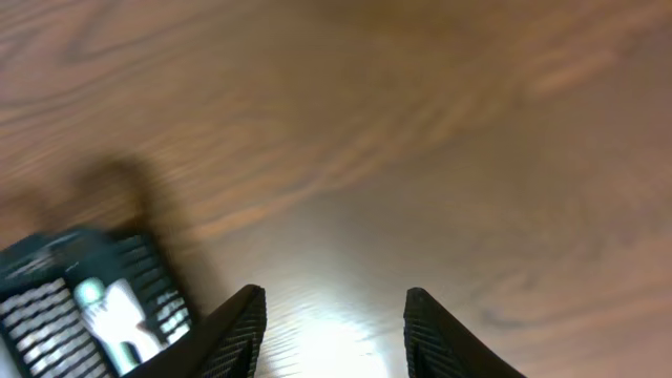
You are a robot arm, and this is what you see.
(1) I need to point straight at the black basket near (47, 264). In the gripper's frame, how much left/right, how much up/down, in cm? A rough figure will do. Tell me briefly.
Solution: Go 27 cm to the left and 13 cm down.
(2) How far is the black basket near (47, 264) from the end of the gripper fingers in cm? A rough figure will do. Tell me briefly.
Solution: Looks like 35 cm.
